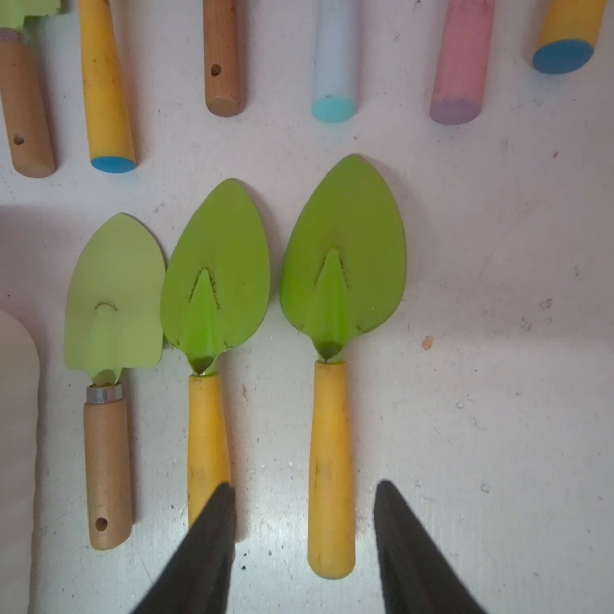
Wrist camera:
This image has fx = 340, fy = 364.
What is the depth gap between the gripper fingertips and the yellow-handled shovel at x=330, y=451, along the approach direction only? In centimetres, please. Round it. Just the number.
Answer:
6
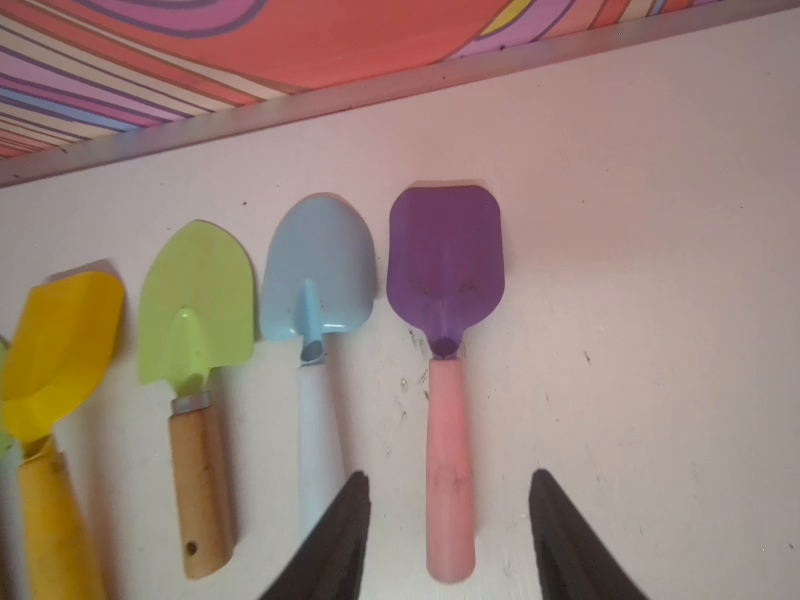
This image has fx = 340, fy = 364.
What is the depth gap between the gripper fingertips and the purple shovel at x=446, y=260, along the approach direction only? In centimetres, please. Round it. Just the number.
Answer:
11
